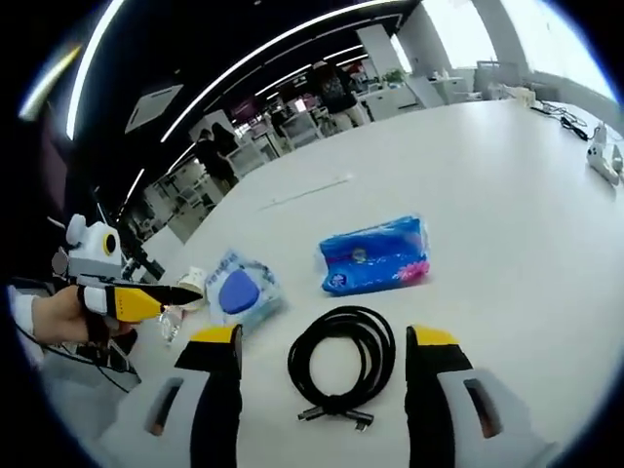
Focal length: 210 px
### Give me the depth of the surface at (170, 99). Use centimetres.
217.0 centimetres

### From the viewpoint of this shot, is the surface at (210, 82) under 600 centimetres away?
Yes

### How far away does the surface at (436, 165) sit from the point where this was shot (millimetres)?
364 millimetres

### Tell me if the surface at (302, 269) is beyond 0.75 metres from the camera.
No

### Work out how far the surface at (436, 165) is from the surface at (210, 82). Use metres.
4.724 metres

